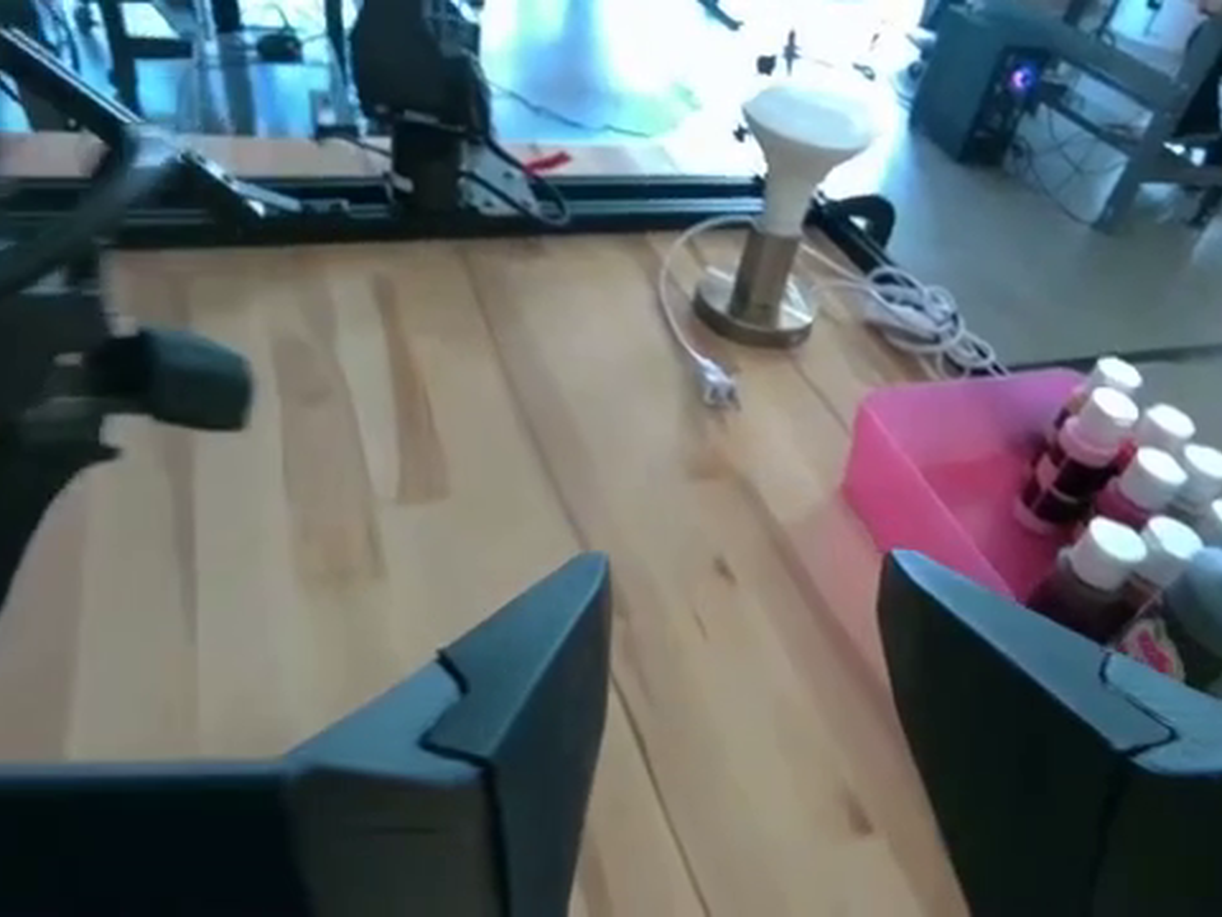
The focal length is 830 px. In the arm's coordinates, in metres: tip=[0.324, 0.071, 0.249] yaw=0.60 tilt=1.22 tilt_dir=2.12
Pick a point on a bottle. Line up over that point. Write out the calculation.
Bottle: pixel (1073, 472)
Spot straight below the gripper: below the picture
Error right in the picture: about 0.251 m
Error up in the picture: about 0.295 m
Picture right, in the arm's axes = (cos(yaw), sin(yaw)) = (cos(0.60), sin(0.60)) = (0.825, 0.565)
Picture up, in the arm's axes = (-sin(yaw), cos(yaw)) = (-0.565, 0.825)
Move = error right * picture right + error up * picture up = 0.251 * (0.825, 0.565) + 0.295 * (-0.565, 0.825) = (0.040, 0.385) m
New position = tip + move = (0.324, 0.071) + (0.040, 0.385) = (0.364, 0.456) m
Distance to move = sqrt(0.040^2 + 0.385^2) = 0.387 m
Lined up to begin with (within 0.02 m)? 0.387 >= 0.02, so no
